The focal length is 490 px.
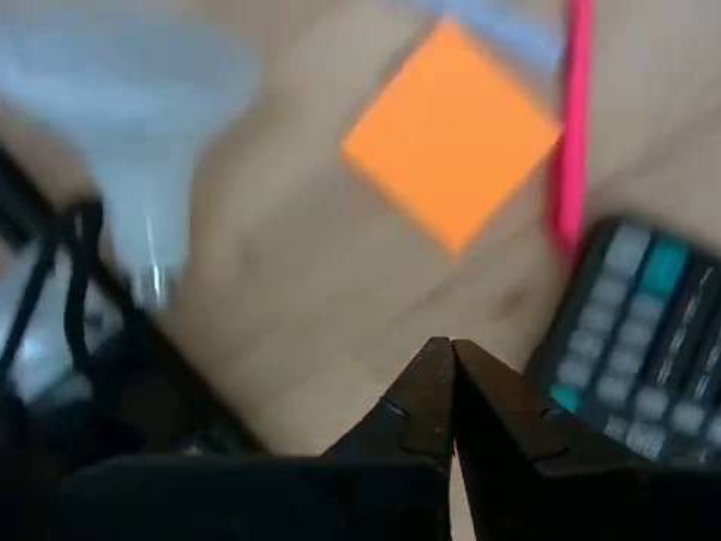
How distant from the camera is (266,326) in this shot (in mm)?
241

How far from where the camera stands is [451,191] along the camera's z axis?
0.23 meters

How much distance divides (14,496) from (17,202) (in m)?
0.13

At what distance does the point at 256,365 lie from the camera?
0.24 meters

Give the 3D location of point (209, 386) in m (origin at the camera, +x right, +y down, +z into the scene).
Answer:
(-0.075, 0.058, 0.247)

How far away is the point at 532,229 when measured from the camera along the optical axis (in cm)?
23.3

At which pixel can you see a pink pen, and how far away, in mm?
[576, 122], 217 mm

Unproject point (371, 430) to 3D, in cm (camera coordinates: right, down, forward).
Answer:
(0.2, 2.1, 6.4)

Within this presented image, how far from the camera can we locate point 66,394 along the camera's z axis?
0.763 feet

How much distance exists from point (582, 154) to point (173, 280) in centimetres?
20.1

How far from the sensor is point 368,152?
221mm

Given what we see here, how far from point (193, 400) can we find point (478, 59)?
207 millimetres

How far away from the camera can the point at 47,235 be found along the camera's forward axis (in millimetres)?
218

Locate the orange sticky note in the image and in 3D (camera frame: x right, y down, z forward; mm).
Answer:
[454,136], at (43, -61, 220)

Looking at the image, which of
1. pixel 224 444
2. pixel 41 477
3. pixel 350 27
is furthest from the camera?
pixel 224 444

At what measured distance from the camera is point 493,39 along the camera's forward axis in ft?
0.70

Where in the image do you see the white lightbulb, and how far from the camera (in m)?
(131,104), 0.219 m

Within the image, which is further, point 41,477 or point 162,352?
point 162,352

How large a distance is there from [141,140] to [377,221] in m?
0.11

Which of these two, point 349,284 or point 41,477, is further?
point 349,284
